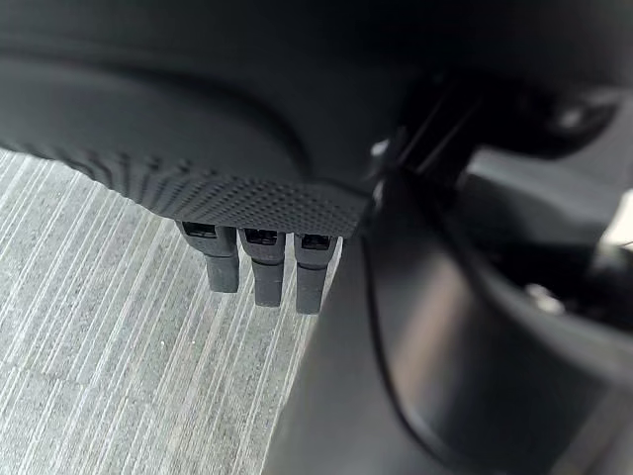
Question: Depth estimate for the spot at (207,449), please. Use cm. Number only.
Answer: 36

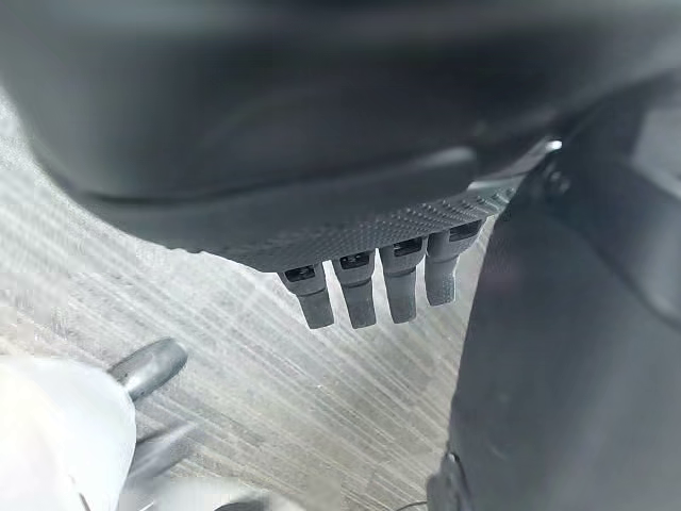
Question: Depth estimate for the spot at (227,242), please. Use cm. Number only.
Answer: 7

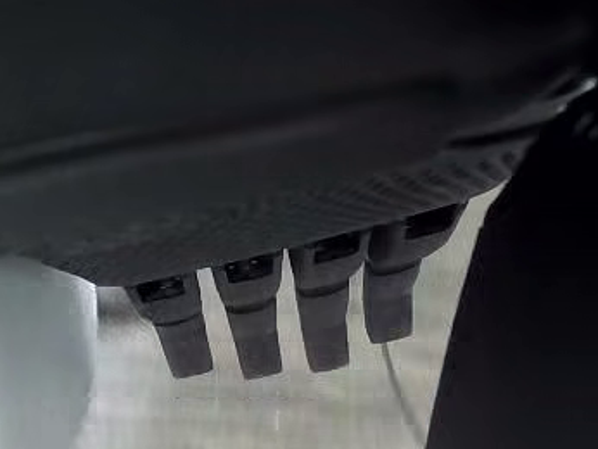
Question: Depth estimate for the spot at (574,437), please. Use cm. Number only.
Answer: 6

